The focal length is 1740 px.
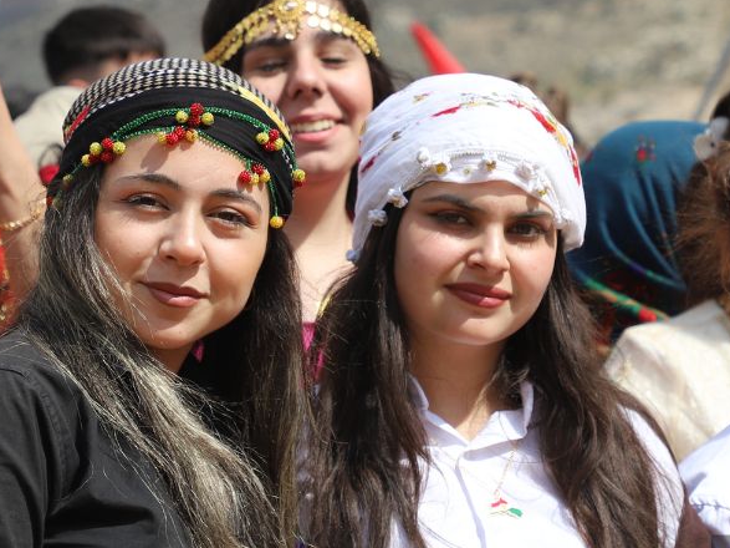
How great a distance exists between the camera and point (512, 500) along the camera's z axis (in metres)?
2.77

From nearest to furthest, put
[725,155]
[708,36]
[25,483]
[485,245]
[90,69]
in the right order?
[25,483] → [485,245] → [725,155] → [90,69] → [708,36]

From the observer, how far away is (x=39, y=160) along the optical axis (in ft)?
15.0

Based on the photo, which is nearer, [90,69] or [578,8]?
[90,69]

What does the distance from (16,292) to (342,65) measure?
1.03 metres

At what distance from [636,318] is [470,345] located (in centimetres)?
138

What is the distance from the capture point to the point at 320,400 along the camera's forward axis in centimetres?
282

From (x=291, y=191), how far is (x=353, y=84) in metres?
1.23

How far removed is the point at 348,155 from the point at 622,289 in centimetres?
86

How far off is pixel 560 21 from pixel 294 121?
4236 cm

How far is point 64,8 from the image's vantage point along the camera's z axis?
44.1m

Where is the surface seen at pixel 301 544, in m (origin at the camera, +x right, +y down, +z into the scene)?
(-0.10, 0.41, 2.66)

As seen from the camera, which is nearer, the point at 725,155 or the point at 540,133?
the point at 540,133

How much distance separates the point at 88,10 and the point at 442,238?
4102mm

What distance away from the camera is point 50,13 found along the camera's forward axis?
43.9 meters

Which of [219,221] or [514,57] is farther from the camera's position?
[514,57]

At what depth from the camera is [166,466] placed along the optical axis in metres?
2.39

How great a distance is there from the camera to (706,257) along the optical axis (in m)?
3.74

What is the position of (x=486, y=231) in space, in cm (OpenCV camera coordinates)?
(19, -7, 278)

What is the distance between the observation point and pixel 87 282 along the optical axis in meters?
2.43

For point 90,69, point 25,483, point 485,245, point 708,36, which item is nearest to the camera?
point 25,483

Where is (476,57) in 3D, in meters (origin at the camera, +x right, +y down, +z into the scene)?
(2.72, -5.27, 42.60)

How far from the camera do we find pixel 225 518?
7.93 feet
